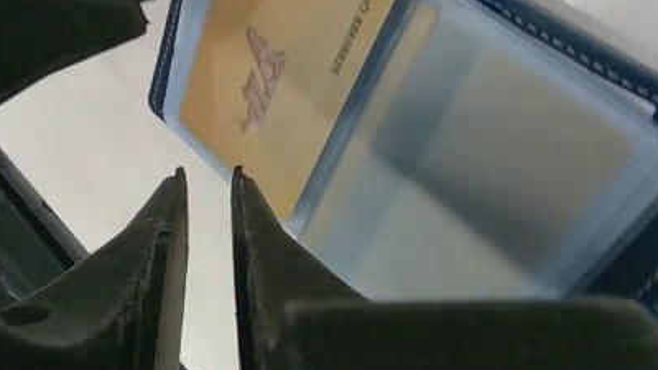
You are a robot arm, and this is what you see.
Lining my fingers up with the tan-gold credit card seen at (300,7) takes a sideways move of 2.3 centimeters right.
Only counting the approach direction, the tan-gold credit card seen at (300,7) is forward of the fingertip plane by 5.0 centimeters.
